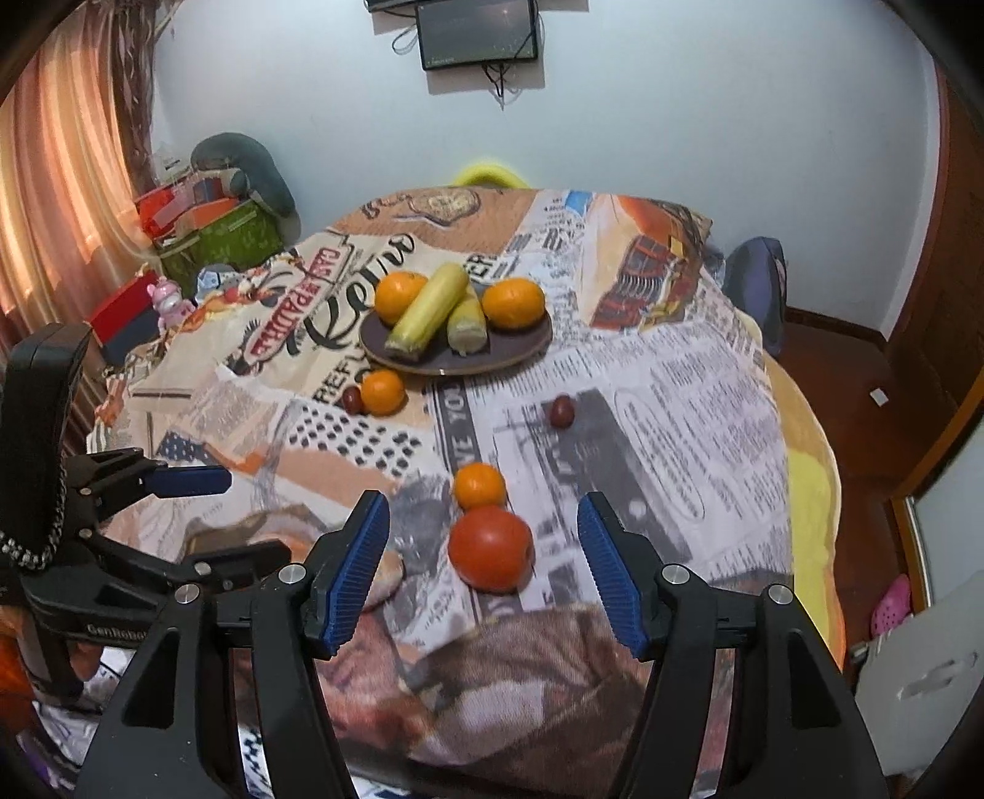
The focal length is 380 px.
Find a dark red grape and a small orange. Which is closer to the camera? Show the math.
Dark red grape: at (352, 399), depth ≈ 31.2 cm
Small orange: at (480, 485), depth ≈ 23.5 cm
Compare the depths: 23.5 < 31.2
Closer: small orange
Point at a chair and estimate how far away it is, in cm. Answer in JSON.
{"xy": [756, 283], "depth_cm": 104.7}
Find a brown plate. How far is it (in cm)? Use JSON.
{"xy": [523, 347], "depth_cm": 35.7}
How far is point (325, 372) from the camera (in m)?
0.357
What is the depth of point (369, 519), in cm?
10.0
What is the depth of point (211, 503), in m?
0.243
